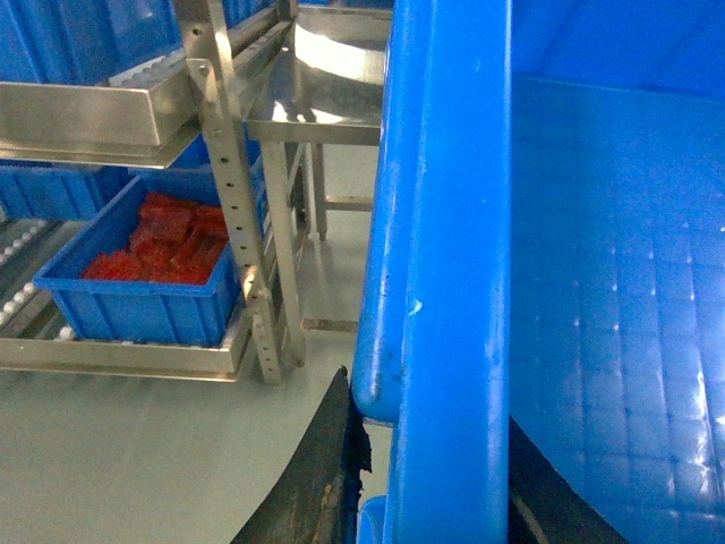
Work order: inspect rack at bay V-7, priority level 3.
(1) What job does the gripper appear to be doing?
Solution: Handling a blue container
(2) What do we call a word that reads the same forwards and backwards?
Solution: A word that reads the same in both directions is called a palindrome.
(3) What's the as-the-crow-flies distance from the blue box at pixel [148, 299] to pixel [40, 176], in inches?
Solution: ~24.5 in
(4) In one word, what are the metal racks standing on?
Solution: Floor
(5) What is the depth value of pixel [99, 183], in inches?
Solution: Estimated at 49.3 in.
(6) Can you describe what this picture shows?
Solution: Black gripper fingers are at the edge of a large blue container in the foreground, with metal racks and a smaller blue bin holding red items behind it.
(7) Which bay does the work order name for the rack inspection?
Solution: The work order names bay V-7.
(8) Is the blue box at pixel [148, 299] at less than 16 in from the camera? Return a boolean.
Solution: false
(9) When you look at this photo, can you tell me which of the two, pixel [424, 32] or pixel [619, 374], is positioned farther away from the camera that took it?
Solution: The farther one is pixel [619, 374].
